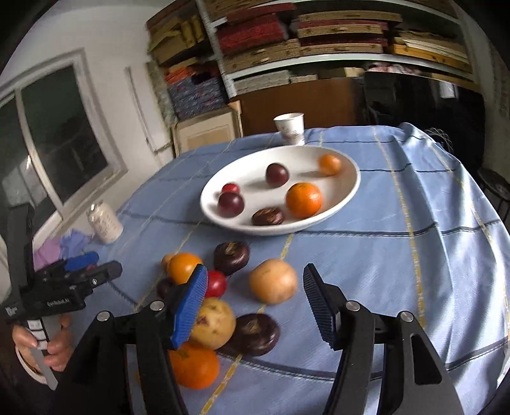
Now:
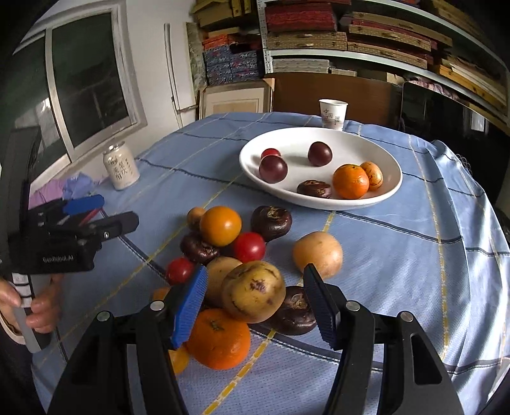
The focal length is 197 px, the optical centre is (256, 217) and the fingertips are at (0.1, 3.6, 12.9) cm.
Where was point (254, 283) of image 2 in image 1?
[199, 319]
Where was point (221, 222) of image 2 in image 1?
[183, 267]
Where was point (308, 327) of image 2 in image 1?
[262, 349]
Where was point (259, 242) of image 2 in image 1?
[219, 278]
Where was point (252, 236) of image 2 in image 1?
[213, 274]
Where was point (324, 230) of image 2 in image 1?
[282, 254]
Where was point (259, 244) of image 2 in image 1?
[219, 280]
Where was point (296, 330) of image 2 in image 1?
[254, 352]
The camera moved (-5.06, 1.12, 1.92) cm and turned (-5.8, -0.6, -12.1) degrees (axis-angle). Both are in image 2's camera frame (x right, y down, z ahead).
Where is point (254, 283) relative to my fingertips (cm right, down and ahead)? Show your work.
Match in image 1: (199, 319)
Lens distortion: too large to triangulate
Depth ~ 11.0 cm
Right of the camera = (x - centre x) * depth / focal length = (254 - 256) * 11.0 / 197 = -0.1 cm
Down from the camera = (y - centre y) * depth / focal length = (283 - 217) * 11.0 / 197 = 3.7 cm
Offset = (right, down, depth) - fingertips = (-0.1, 3.7, 11.0) - (0.1, 3.6, 12.9) = (-0.2, 0.1, -1.9) cm
Between the fingers? yes
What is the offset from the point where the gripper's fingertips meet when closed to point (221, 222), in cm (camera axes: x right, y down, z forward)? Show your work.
Match in image 1: (183, 267)
Lens distortion: too large to triangulate
Depth ~ 17.1 cm
Right of the camera = (x - centre x) * depth / focal length = (221 - 256) * 17.1 / 197 = -3.0 cm
Down from the camera = (y - centre y) * depth / focal length = (222 - 217) * 17.1 / 197 = 0.4 cm
Offset = (right, down, depth) - fingertips = (-3.0, 0.4, 17.1) - (0.1, 3.6, 12.9) = (-3.1, -3.2, 4.2) cm
Between the fingers? no
